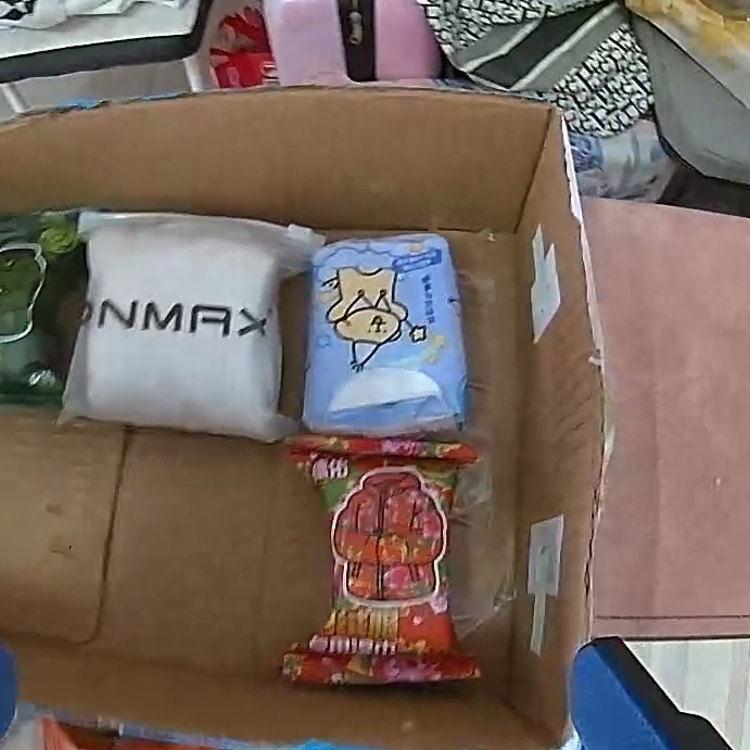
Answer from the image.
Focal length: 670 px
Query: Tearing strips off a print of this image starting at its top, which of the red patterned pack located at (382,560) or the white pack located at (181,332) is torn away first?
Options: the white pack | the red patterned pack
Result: the white pack
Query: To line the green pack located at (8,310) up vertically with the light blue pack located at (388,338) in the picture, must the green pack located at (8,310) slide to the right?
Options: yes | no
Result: yes
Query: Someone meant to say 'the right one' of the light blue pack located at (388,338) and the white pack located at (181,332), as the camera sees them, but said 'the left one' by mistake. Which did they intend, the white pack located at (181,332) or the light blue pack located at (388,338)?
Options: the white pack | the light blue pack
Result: the light blue pack
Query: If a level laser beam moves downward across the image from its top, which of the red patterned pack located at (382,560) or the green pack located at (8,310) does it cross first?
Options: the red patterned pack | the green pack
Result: the green pack
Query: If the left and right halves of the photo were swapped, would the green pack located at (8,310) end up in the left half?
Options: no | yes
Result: no
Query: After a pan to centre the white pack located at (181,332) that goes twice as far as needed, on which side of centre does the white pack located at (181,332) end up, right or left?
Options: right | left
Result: right
